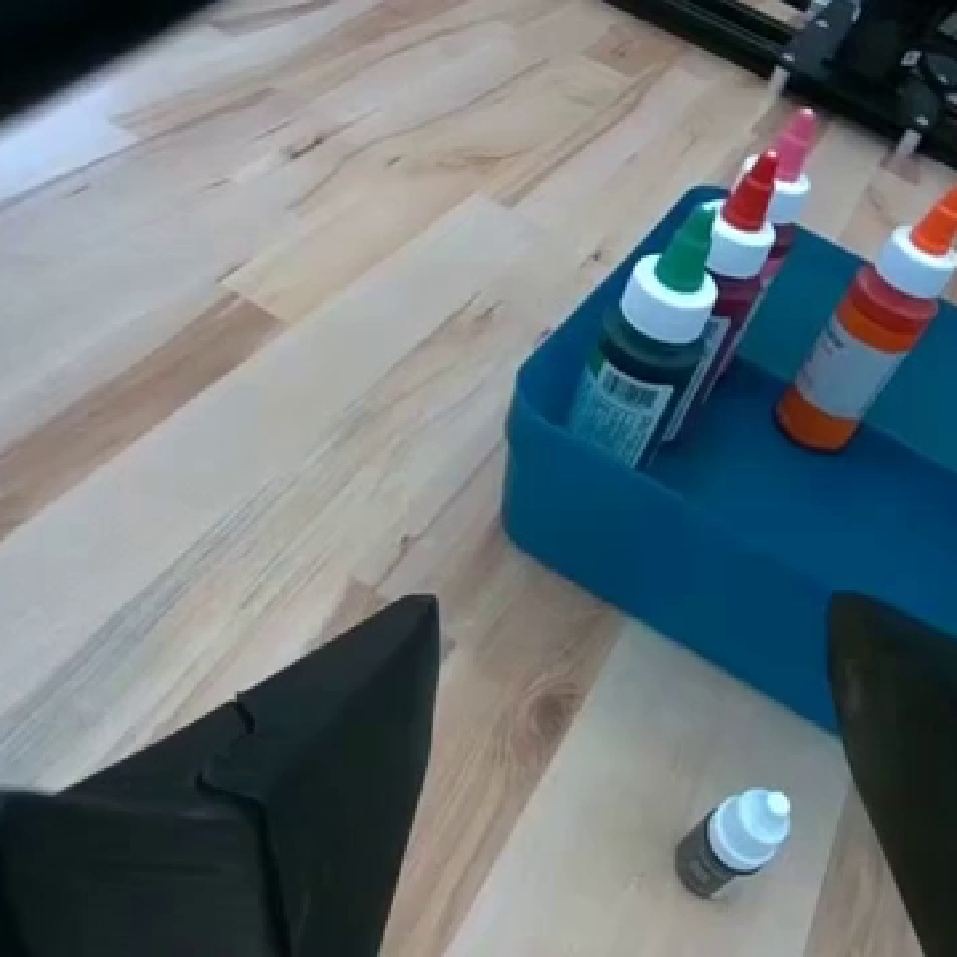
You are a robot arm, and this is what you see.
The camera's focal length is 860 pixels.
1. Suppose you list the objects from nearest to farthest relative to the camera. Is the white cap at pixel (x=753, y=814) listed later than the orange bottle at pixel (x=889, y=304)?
no
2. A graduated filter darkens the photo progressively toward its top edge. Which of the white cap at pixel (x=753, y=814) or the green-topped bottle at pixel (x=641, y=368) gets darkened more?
the green-topped bottle
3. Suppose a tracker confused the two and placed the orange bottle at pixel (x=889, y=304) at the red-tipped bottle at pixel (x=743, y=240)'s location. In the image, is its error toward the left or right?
left
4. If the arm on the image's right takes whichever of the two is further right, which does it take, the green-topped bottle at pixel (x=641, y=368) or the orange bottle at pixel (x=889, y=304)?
the orange bottle
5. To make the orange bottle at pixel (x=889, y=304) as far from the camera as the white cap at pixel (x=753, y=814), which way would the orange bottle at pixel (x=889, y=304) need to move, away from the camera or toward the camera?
toward the camera
